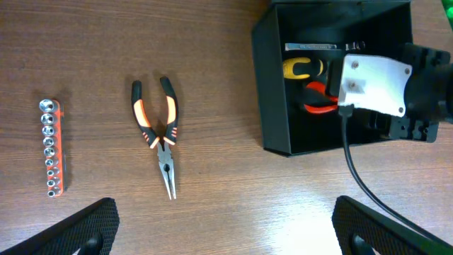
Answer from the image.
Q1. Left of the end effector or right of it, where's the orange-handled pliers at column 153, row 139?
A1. Left.

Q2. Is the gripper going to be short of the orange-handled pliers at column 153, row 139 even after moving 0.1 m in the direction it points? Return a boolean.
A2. True

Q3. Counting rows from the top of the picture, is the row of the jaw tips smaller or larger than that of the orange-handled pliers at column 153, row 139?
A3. Larger.

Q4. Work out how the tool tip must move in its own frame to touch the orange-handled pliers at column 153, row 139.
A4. 0.096 m to the left; 0.072 m down; 0.191 m forward.

